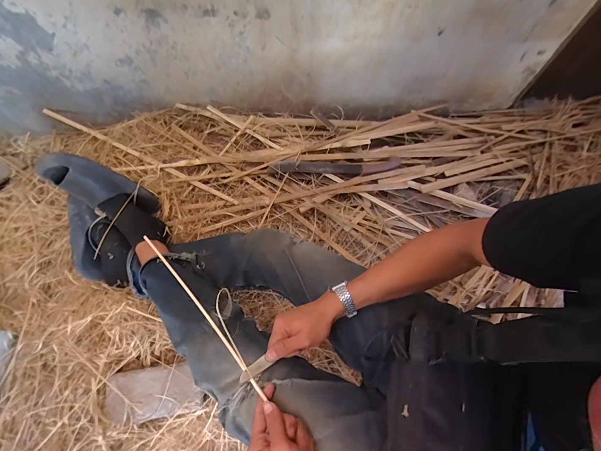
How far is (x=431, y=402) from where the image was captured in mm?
325

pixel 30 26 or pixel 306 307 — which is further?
pixel 30 26

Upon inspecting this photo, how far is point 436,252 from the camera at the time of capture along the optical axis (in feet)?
1.46

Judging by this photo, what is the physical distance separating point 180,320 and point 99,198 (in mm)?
439

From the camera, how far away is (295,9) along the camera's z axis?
77.4 cm

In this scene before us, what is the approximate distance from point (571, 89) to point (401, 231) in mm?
954

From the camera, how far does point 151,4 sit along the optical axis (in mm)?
734

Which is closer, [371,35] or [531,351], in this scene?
[531,351]

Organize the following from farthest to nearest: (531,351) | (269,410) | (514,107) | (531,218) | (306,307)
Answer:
(514,107) → (306,307) → (269,410) → (531,218) → (531,351)

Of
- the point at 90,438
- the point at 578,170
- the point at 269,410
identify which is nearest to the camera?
the point at 269,410

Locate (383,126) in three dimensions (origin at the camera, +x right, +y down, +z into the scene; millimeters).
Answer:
(276, -332, 970)

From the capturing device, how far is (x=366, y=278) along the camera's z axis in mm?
489

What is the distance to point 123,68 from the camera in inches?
34.43

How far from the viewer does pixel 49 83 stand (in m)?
0.90

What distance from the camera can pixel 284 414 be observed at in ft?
1.30

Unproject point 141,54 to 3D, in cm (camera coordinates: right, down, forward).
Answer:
(-46.2, -49.7, 84.1)

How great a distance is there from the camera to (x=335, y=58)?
2.888 ft

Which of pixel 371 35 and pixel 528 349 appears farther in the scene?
pixel 371 35

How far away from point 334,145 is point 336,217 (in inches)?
9.65

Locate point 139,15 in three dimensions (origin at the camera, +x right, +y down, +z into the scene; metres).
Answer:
(-0.421, -0.547, 0.756)

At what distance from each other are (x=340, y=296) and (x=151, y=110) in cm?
93.6

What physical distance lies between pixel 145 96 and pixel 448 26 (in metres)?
0.94

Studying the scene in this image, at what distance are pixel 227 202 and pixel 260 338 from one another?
0.48 m
